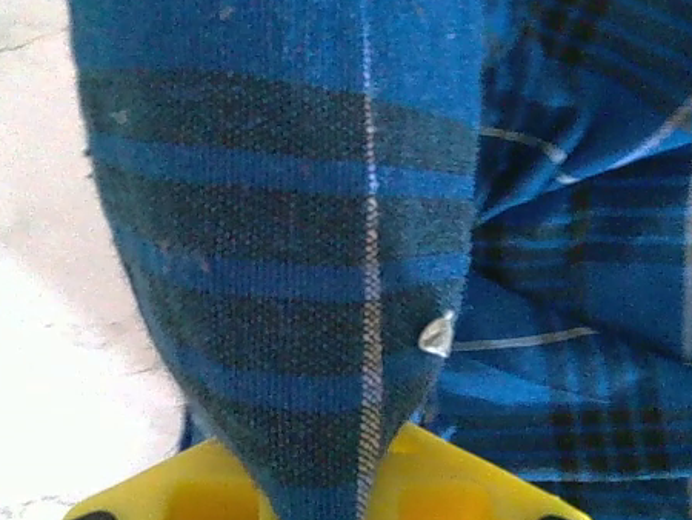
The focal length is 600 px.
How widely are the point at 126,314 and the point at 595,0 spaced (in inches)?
8.79

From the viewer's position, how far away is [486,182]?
0.765 ft

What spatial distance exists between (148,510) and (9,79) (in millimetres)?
238

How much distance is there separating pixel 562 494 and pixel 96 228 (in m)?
0.23

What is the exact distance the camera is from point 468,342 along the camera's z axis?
24.4 cm

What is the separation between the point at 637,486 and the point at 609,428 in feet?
0.09

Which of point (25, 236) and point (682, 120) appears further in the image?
point (25, 236)

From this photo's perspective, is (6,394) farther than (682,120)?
Yes

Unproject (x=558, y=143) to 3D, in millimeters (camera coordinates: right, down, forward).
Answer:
(78, -42, 223)

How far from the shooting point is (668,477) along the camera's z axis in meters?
0.25

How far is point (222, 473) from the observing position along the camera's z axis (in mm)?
73

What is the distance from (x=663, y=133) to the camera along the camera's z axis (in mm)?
206

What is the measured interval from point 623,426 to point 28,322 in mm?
258

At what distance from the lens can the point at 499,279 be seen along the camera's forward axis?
0.788 ft

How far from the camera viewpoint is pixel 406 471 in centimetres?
7.4

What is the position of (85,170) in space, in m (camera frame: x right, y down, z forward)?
(-0.111, -0.038, 0.252)

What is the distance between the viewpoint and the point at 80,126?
0.25 meters

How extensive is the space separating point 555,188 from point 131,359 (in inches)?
7.52

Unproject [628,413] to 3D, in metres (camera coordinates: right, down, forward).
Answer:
(0.113, 0.062, 0.245)

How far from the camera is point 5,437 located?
0.893ft
